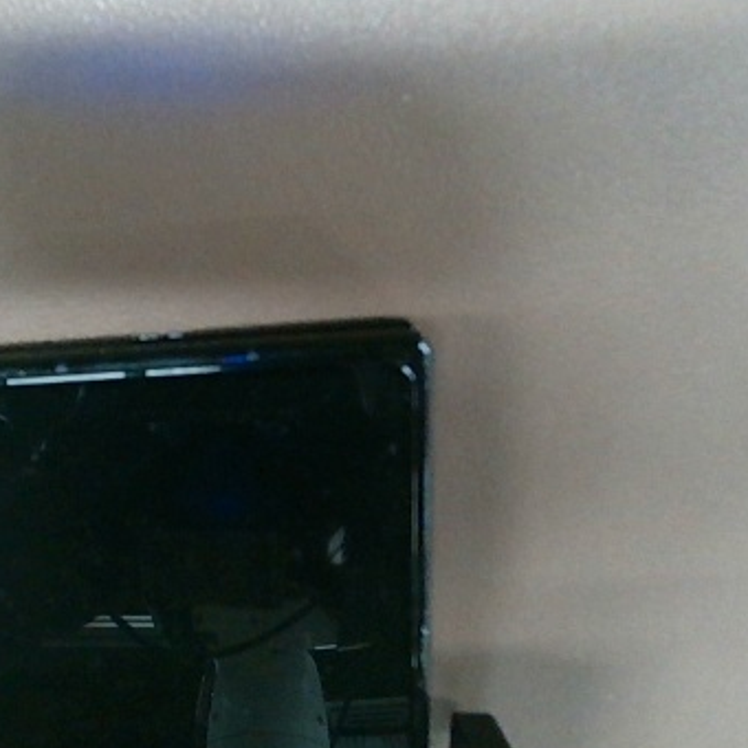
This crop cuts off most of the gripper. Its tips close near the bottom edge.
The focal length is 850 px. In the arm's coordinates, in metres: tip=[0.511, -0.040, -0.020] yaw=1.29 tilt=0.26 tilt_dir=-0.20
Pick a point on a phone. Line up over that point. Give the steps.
Phone: pixel (179, 520)
Where the gripper would land: (209, 733)
Gap right in the picture ≈ -0.001 m
Gap up in the picture ≈ 0.059 m
Picture right, in the arm's axes = (cos(yaw), sin(yaw)) = (cos(1.29), sin(1.29)) = (0.277, 0.961)
Picture up, in the arm's axes = (-sin(yaw), cos(yaw)) = (-0.961, 0.277)
Move = gap right * picture right + gap up * picture up = -0.001 * (0.277, 0.961) + 0.059 * (-0.961, 0.277) = (-0.057, 0.015) m
Goal = tip + move = (0.511, -0.040) + (-0.057, 0.015) = (0.454, -0.025) m
Distance to move = sqrt((-0.057)^2 + 0.015^2) = 0.059 m
Lined up already (within 0.02 m)? 0.059 >= 0.02, so no
